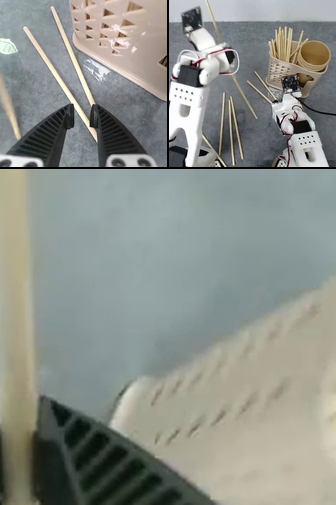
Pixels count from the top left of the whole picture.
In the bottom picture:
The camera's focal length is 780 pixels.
At what distance from the camera does pixel (110, 260) appear? (Unit: millimetres) No need to be exact. Digits only.
383

Check whether the distance from the camera to pixel (237, 316) exceeds 200 mm.
yes

Need the closer of pixel (260, 441) and pixel (188, 222) to the camera.
pixel (260, 441)

In the actual world, pixel (237, 316) is how far from pixel (265, 395)? (Unit: millimetres) No need to be exact. Digits only.
163

Pixel (265, 395) is how far from the camera? (Unit: millimetres) No need to be exact. Digits only.
252

How far does pixel (274, 423) lie from the point of view of this shot? (Unit: millimetres) No need to be exact. Digits only.
237

Give the depth of pixel (286, 220) relative to the camera. (Unit: millimetres) No need to be exact. Digits only.
447

how far away is pixel (260, 441) from pixel (188, 222)
(Unit: millimetres) No need to be exact. Digits only.
196

